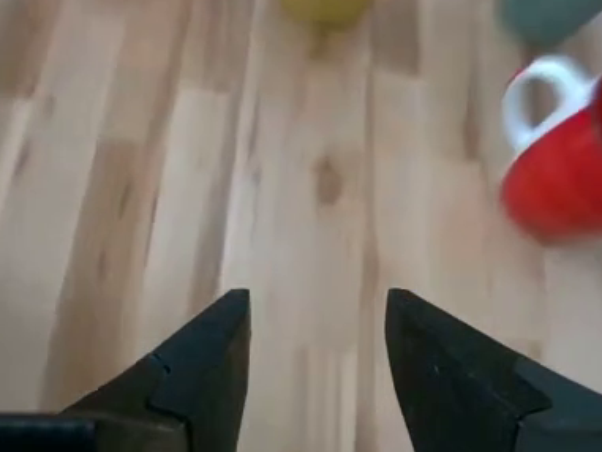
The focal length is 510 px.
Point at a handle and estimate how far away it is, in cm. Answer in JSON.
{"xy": [553, 68], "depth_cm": 29.9}
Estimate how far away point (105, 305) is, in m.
0.29
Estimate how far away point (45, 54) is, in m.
0.34
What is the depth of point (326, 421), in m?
0.29
